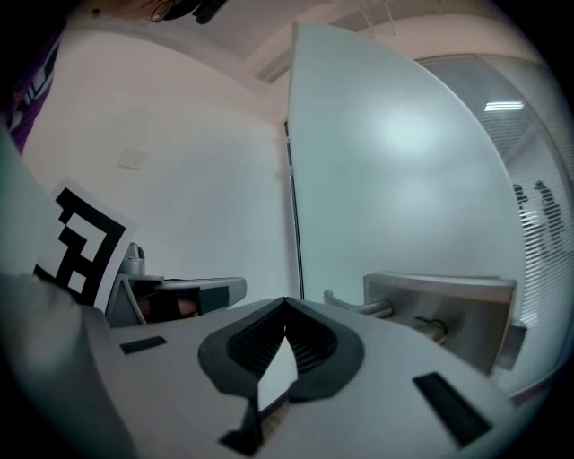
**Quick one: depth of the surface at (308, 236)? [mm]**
837 mm.

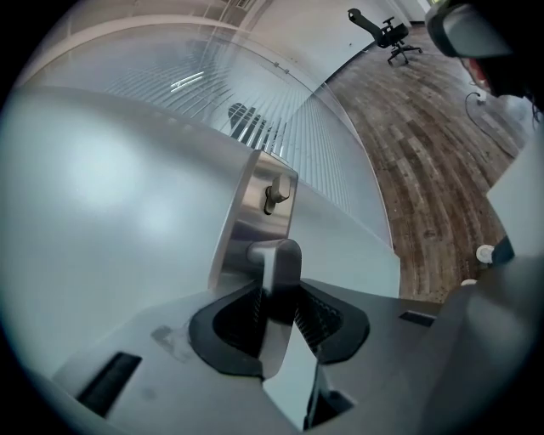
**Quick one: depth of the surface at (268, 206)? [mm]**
129 mm.

